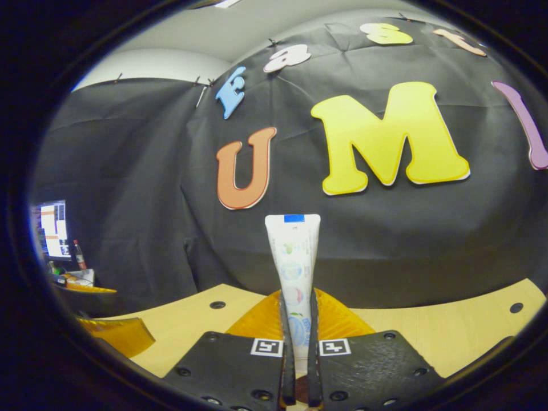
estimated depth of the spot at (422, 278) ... 25.8 centimeters.
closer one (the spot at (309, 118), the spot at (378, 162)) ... The spot at (378, 162).
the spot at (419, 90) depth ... 25.9 centimeters.
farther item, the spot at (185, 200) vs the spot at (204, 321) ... The spot at (185, 200).
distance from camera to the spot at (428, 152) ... 26.7 centimeters.
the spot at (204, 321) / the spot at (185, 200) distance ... 70.9 centimeters.
